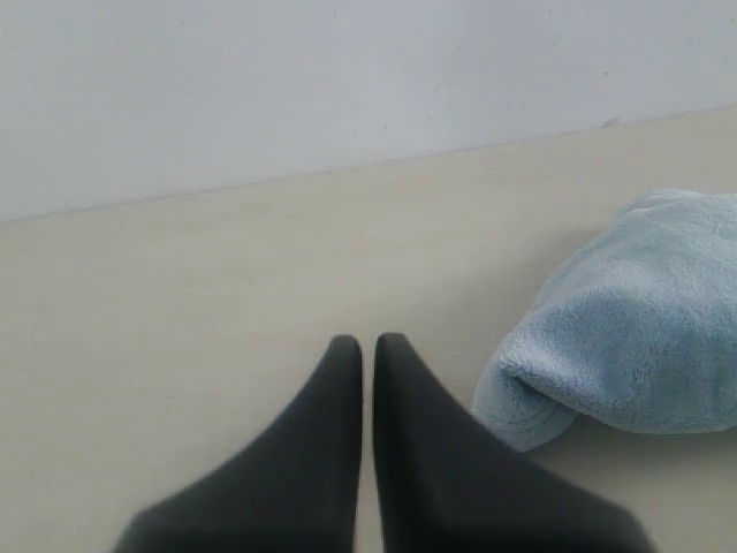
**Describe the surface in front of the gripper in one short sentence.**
It is a plain, light beige surface that meets a whitish wall or panel at the back.

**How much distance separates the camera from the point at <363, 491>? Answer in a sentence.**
The z-distance from the camera to the point at <363, 491> is 320 mm.

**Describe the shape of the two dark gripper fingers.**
tapered, narrowing toward the tips

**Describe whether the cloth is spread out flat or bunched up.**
bunched up

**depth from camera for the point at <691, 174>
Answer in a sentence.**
The point at <691, 174> has a depth from the camera of 567 mm.

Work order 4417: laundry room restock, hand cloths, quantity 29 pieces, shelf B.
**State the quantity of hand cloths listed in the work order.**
29 pieces

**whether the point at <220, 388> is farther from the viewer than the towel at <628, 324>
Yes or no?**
yes

